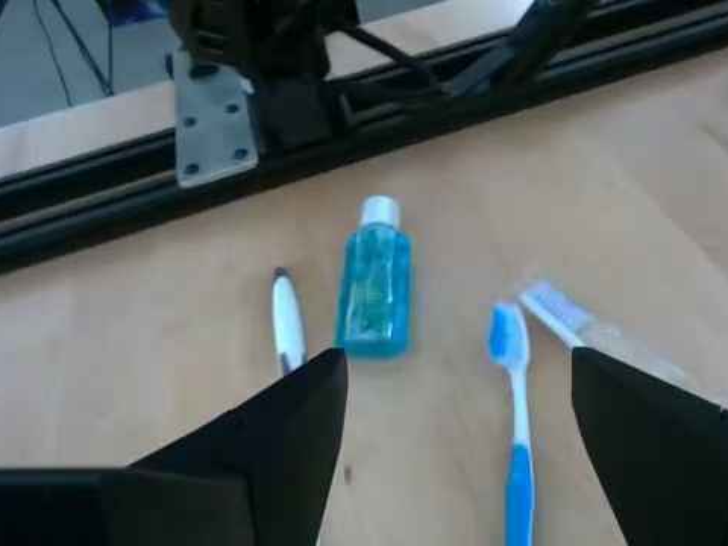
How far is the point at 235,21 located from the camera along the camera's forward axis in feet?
0.84

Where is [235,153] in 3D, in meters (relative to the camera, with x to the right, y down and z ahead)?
(-0.080, -0.075, 0.320)

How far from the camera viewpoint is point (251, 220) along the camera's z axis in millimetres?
313

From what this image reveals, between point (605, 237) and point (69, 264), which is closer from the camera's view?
point (605, 237)

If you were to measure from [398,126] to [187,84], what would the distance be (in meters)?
0.18

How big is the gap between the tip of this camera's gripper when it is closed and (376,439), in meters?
0.12

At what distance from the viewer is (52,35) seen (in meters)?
2.62

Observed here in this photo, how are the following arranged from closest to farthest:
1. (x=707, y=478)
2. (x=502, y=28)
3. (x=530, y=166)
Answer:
(x=707, y=478) < (x=530, y=166) < (x=502, y=28)

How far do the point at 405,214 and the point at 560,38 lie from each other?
0.15 metres

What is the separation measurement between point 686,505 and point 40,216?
14.83 inches

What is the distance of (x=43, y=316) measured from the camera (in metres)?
0.30

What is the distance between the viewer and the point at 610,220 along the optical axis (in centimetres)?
25.6

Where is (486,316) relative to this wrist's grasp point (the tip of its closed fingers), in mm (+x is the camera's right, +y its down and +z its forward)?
(40, 1, 128)

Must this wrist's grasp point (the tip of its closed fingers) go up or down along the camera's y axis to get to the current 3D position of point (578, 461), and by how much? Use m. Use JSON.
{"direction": "down", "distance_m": 0.055}

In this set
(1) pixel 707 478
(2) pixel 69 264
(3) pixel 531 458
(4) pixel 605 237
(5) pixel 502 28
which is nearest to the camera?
(1) pixel 707 478

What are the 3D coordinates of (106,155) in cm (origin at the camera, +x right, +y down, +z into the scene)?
(-17.5, -8.1, 35.3)

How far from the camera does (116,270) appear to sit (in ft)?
1.01

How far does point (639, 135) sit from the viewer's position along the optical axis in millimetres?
292

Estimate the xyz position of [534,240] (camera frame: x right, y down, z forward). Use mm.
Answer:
(92, -18, 258)

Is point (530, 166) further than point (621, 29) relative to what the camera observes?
No

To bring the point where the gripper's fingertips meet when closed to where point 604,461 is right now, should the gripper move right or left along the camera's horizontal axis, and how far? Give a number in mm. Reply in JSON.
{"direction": "right", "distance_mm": 24}

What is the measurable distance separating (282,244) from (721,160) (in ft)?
0.86

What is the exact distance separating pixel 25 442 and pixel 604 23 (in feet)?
1.44

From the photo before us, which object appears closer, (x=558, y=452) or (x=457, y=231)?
(x=558, y=452)

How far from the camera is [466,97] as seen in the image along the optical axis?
318 millimetres

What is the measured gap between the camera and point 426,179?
0.30m

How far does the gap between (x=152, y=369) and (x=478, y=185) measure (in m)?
0.21
